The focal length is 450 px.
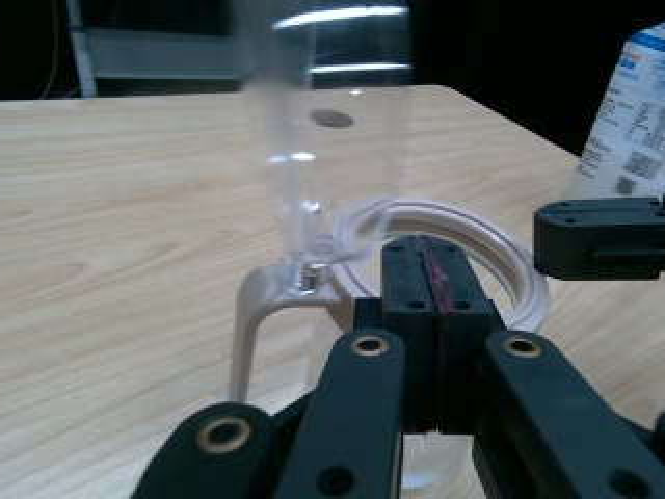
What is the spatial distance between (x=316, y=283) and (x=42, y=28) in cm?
166.1

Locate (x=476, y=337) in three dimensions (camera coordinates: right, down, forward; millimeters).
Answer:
(25, 16, 77)

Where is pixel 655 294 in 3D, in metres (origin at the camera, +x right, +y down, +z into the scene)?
(0.238, 0.033, 0.310)

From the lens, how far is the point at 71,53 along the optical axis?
142.7 centimetres

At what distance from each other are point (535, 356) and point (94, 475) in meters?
0.17

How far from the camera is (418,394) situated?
0.08 meters

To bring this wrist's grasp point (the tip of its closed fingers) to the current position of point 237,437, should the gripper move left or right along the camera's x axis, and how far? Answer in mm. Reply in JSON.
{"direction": "left", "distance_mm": 32}

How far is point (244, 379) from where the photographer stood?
0.513ft

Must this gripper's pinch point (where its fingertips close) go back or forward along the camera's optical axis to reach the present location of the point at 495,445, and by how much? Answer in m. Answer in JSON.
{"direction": "back", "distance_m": 0.044}

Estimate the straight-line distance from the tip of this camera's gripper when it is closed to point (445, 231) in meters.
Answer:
0.07

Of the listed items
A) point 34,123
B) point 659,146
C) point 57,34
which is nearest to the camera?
point 659,146

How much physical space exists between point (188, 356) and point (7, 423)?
0.07 meters

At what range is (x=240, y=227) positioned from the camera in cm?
30.9

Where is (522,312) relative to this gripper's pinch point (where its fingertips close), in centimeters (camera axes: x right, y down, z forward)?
(3.9, 1.2, 2.4)

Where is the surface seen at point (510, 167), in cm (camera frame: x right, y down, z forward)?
(18.5, -8.6, 45.4)

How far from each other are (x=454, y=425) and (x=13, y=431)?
7.21 inches

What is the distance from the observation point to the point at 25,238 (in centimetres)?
27.3

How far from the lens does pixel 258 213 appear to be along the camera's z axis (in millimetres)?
325

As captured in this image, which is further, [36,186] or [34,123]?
[34,123]

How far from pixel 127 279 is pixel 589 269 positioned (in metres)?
0.23

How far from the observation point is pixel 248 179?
359mm

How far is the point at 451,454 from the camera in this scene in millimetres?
196

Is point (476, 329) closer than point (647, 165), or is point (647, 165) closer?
point (476, 329)

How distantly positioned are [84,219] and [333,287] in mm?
229

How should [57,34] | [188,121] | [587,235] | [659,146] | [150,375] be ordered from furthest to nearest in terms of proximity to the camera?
[57,34] → [188,121] → [659,146] → [150,375] → [587,235]

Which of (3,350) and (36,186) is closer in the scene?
(3,350)

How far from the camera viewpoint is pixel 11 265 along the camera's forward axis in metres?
0.26
